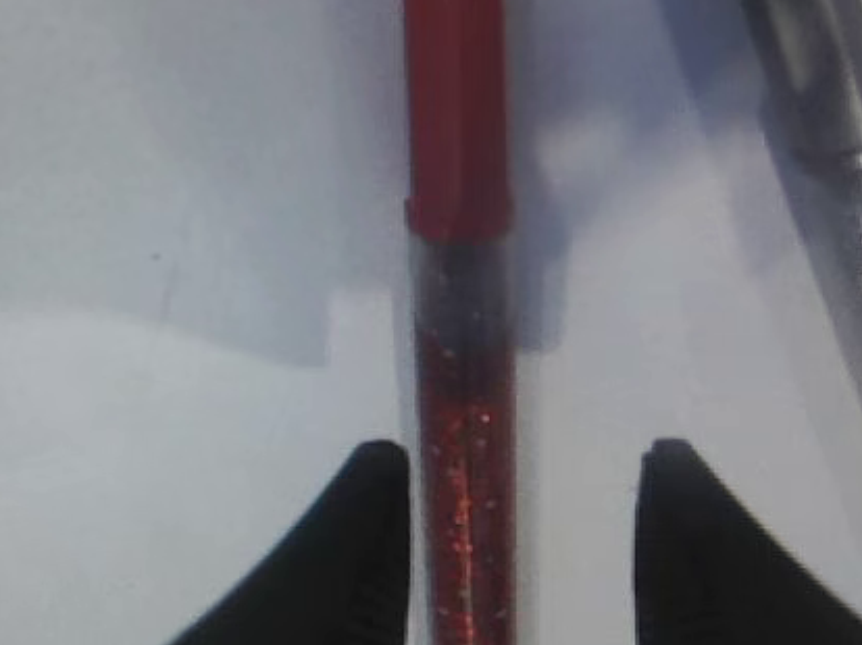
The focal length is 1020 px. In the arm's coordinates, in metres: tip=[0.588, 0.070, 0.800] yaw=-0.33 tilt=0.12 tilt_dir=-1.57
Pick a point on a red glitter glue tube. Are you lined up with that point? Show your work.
Red glitter glue tube: pixel (461, 365)
Spot straight below the gripper: (517, 394)
Gap right in the picture ≈ -0.008 m
Gap up in the picture ≈ 0.007 m
Picture right, in the arm's axes = (cos(yaw), sin(yaw)) = (cos(-0.33), sin(-0.33)) = (0.946, -0.324)
Picture up, in the arm's axes = (-sin(yaw), cos(yaw)) = (0.324, 0.946)
Move = gap right × picture right + gap up × picture up = -0.008 × (0.946, -0.324) + 0.007 × (0.324, 0.946) = (-0.005, 0.009) m
New position = tip + move = (0.588, 0.070) + (-0.005, 0.009) = (0.583, 0.079) m
Length of the move = √((-0.005)² + 0.009²) = 0.010 m
Lined up (within 0.02 m)? 0.010 < 0.02, so yes
